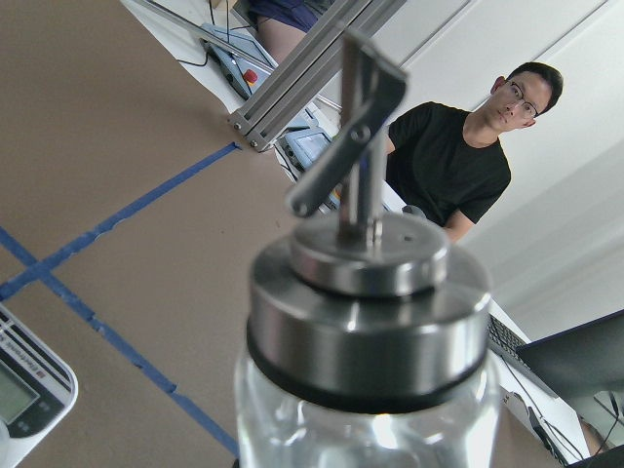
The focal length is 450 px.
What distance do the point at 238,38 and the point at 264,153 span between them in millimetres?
581

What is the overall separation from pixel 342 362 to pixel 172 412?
0.709 feet

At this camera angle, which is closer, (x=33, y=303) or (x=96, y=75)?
(x=33, y=303)

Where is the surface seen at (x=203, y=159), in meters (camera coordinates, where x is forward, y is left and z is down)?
(0.545, 0.133, -0.088)

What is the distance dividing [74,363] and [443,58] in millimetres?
2375

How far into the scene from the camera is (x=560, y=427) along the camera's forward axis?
1177 millimetres

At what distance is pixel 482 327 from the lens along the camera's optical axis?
0.188 metres

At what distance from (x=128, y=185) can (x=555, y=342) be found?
29.53 inches

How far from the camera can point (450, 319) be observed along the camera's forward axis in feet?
0.555

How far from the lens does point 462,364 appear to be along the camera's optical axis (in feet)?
0.579

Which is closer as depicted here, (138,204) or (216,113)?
(138,204)

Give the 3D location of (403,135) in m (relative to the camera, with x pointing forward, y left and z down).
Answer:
(1.658, -0.331, -0.359)

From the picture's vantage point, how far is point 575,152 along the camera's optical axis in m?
2.342

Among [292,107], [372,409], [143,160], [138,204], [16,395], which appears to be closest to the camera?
[372,409]

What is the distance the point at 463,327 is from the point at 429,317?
0.057 ft

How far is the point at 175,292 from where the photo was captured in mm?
392

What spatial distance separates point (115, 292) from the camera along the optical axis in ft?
1.149

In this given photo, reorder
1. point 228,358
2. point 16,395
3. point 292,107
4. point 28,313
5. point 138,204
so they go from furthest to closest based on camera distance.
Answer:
1. point 292,107
2. point 138,204
3. point 228,358
4. point 28,313
5. point 16,395

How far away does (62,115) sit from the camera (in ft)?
1.387

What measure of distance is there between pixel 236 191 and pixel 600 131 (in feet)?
7.736

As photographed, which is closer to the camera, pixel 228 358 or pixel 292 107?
pixel 228 358

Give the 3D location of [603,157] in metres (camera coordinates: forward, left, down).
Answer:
(2.318, -1.494, -0.387)

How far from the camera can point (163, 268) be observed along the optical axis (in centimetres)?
39.9
